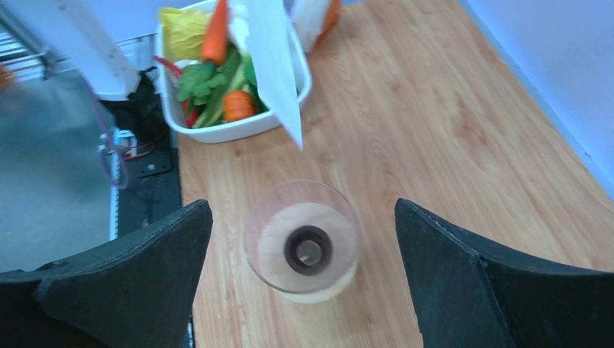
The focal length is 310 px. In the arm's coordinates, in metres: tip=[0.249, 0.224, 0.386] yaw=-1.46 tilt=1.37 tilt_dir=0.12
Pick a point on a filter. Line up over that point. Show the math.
Filter: at (301, 241)
Going straight down, the gripper lands at: (305, 284)
Error right in the image ≈ -0.005 m
Error up in the image ≈ 0.053 m
Image right, in the arm's axes = (cos(yaw), sin(yaw)) = (cos(-1.46), sin(-1.46)) = (0.111, -0.994)
Image up, in the arm's axes = (-sin(yaw), cos(yaw)) = (0.994, 0.111)
Move = error right * image right + error up * image up = -0.005 * (0.111, -0.994) + 0.053 * (0.994, 0.111) = (0.052, 0.011) m
New position = tip + move = (0.249, 0.224) + (0.052, 0.011) = (0.301, 0.235) m
Length of the move = sqrt(0.052^2 + 0.011^2) = 0.053 m
Lined up before moving (within 0.02 m)? 0.053 >= 0.02, so no
